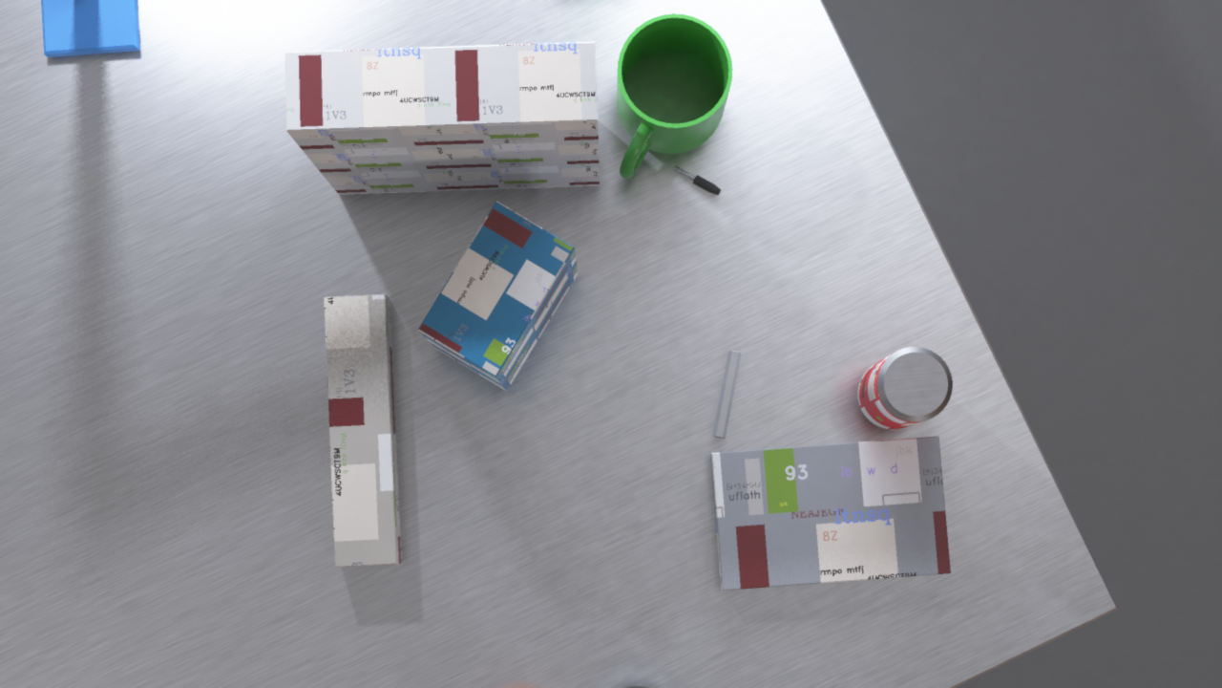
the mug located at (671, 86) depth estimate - 1.73 m
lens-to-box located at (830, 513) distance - 1.69 m
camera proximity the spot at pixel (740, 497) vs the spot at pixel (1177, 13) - the spot at pixel (740, 497)
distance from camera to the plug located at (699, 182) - 1.72 m
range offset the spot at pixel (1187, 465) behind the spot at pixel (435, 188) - 0.71 m
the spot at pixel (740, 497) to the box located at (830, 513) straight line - 0.07 m
